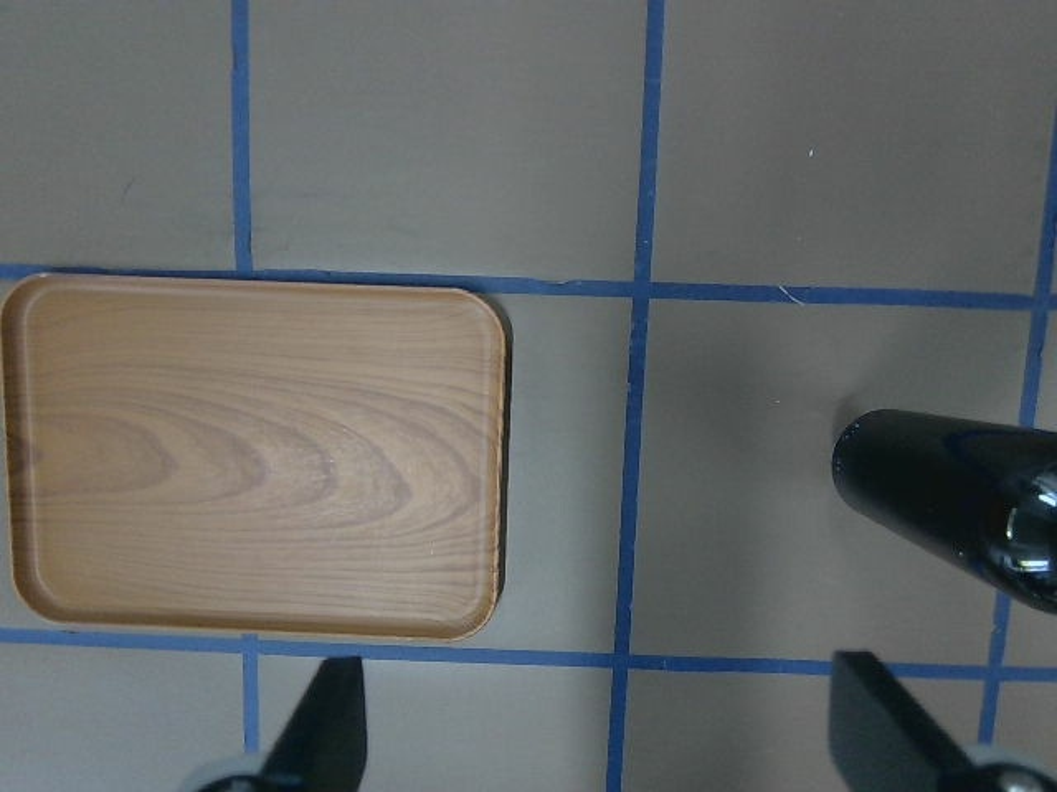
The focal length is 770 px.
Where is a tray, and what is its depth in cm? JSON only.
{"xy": [240, 454], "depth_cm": 48.9}
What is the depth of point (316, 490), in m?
0.49
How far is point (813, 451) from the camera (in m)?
0.48
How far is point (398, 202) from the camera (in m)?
0.47
